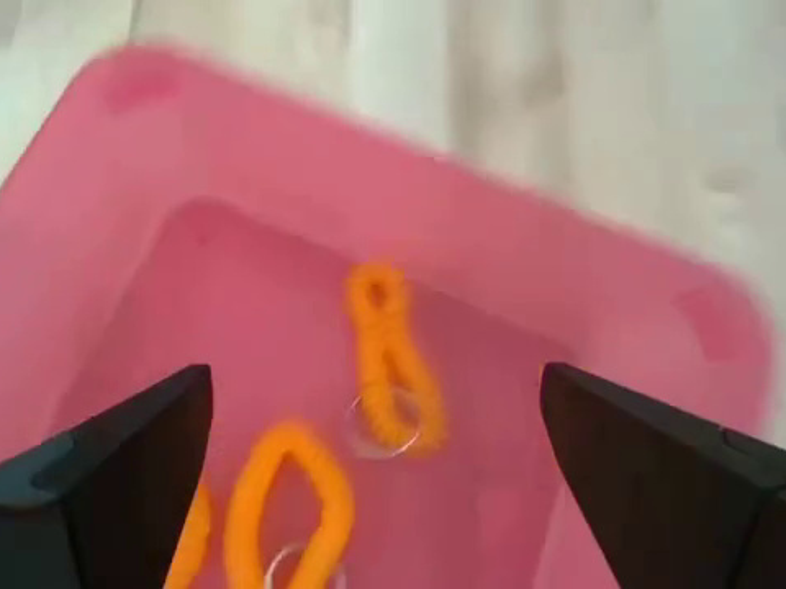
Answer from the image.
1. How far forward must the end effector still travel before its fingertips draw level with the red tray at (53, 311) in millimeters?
76
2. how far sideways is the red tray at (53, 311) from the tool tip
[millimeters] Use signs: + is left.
109
